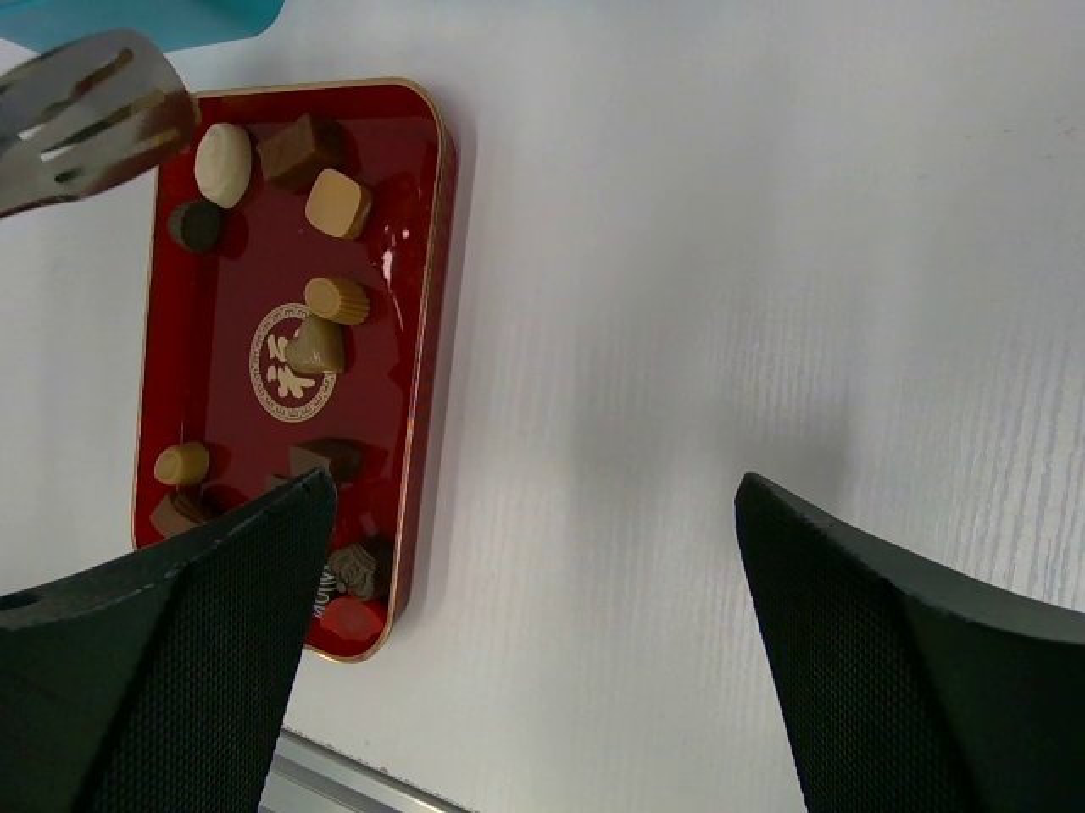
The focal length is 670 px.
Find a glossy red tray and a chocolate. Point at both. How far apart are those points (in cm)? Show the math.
Glossy red tray: at (216, 305), depth ≈ 32.8 cm
Chocolate: at (307, 148), depth ≈ 27.8 cm
Gap across the image ≈ 8.7 cm
Depth gap = 32.8 - 27.8 = 5.0 cm
Straight-line distance = √(gap across the image² + depth gap²) = √(8.7² + 5.0²) = 10.0 cm
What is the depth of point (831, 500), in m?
0.212
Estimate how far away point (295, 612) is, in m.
0.127
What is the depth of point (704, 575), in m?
0.230
